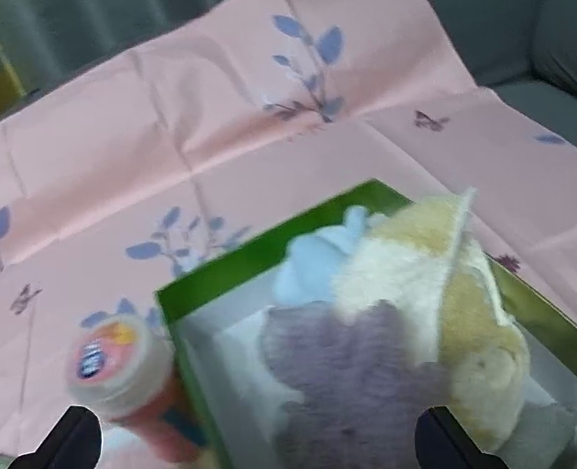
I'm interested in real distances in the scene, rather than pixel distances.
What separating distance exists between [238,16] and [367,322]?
0.562 m

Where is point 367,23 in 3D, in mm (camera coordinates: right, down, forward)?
(123, -327, 592)

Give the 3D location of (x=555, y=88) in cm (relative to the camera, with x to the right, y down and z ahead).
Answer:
(46.6, -27.1, 61.2)

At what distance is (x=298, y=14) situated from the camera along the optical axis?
0.578 m

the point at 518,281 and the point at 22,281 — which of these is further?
the point at 22,281

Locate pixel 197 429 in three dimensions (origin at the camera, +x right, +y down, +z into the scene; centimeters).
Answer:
(-6.1, 13.1, 26.2)

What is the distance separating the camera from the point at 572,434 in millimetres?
201

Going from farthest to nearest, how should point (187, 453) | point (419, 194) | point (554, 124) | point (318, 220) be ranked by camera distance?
point (554, 124) > point (419, 194) > point (318, 220) > point (187, 453)

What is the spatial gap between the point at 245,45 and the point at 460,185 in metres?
0.370

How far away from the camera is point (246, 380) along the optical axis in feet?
1.003

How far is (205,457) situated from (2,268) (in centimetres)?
57.4

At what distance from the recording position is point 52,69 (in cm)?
88.6

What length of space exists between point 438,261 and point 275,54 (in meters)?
0.479

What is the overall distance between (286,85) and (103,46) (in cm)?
60.7

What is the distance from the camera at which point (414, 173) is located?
465 millimetres

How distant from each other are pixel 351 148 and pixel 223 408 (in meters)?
0.365

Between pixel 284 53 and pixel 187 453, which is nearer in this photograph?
pixel 187 453

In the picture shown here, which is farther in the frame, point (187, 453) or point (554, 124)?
point (554, 124)

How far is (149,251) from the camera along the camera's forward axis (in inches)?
18.98

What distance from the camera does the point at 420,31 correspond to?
610 millimetres

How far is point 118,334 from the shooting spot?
233 millimetres

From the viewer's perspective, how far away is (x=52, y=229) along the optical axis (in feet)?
1.995

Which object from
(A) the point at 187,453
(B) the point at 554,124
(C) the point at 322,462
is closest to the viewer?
(C) the point at 322,462
